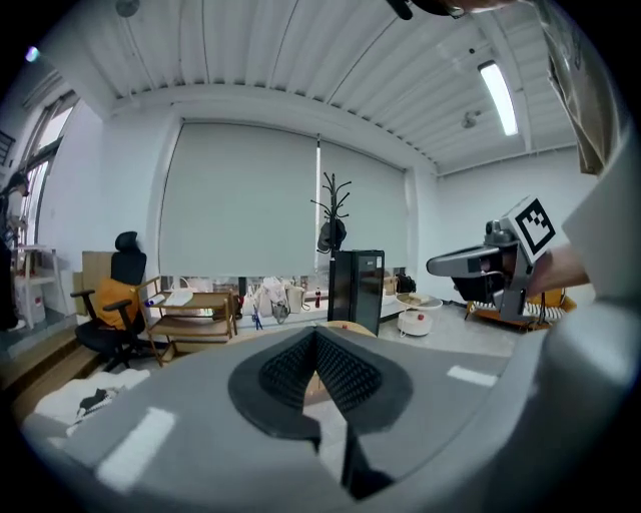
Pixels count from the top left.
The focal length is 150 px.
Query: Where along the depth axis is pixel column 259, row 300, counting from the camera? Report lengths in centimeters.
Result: 145.2
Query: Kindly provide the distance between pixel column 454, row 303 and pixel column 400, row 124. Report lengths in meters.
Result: 3.549
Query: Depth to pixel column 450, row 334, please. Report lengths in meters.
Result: 1.554
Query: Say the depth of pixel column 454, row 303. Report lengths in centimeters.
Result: 250.6
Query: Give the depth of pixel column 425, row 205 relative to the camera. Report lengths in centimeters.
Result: 247.5
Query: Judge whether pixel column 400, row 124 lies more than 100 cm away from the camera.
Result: Yes
